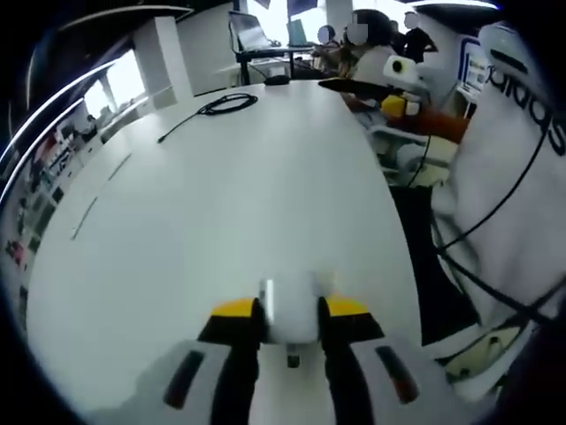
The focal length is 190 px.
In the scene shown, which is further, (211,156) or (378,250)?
(211,156)

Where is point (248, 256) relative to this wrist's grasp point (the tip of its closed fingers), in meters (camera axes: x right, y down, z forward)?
(-0.031, -0.012, 0.032)

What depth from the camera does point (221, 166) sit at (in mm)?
247

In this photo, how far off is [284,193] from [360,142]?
153 millimetres

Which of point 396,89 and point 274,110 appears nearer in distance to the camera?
point 396,89

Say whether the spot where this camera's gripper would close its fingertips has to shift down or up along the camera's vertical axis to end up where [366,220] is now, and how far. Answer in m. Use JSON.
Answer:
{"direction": "up", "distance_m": 0.042}

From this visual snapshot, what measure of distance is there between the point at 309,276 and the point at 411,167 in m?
0.46

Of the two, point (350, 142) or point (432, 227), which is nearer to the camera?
point (350, 142)

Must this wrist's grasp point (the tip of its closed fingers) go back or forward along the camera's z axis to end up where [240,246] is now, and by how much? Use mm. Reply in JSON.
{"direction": "forward", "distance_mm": 39}

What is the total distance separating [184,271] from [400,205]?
1.318 feet

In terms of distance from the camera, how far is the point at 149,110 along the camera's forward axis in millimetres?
2086

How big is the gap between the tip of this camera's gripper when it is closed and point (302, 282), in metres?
0.03

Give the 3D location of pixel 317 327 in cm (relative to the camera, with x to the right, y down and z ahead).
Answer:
(1.6, 6.2, 8.5)

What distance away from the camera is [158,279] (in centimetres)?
14.4

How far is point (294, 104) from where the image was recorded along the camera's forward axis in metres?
0.39

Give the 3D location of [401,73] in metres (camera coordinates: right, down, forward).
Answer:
(0.176, -0.211, 0.186)

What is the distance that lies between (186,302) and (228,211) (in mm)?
103

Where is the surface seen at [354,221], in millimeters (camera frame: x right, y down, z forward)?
(64, 10, 168)

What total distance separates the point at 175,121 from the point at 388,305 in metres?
0.63

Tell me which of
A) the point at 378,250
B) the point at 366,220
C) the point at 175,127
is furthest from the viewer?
the point at 175,127

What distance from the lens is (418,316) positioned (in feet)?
0.34

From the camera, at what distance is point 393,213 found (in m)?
0.17

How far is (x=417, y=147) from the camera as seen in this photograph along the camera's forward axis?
38.9cm

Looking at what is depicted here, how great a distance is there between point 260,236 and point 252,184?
0.07 m

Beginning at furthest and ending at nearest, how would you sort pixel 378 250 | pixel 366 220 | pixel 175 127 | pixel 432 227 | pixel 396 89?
pixel 175 127, pixel 432 227, pixel 396 89, pixel 366 220, pixel 378 250

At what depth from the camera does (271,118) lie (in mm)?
337

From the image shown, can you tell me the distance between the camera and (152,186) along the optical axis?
0.797 feet
